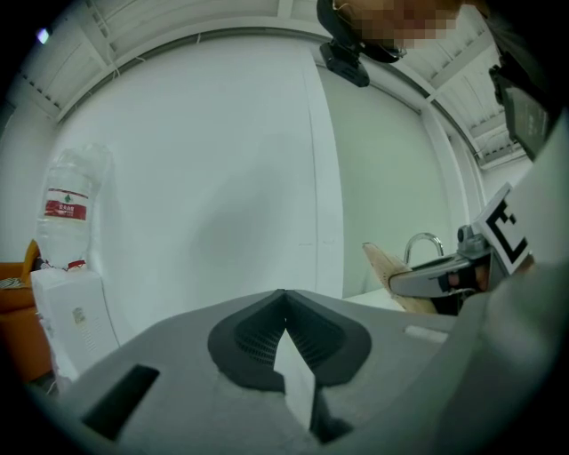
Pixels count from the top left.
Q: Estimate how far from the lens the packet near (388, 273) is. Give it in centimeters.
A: 15.1 cm
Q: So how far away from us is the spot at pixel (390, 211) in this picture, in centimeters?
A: 66.6 cm
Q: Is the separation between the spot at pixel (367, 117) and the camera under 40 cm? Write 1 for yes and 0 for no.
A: 0
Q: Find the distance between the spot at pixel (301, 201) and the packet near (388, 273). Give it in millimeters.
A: 306 mm
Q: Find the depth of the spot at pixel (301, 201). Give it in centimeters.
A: 40.8 cm
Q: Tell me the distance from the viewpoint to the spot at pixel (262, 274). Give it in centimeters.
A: 37.0 cm
